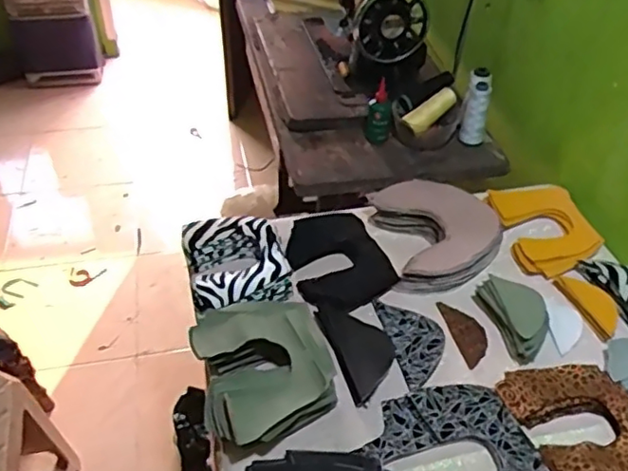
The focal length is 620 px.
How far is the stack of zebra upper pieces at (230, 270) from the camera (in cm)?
85.3
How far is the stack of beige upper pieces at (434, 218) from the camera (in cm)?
90.5
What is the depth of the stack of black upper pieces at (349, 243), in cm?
87.7
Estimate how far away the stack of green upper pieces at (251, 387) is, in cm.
71.8
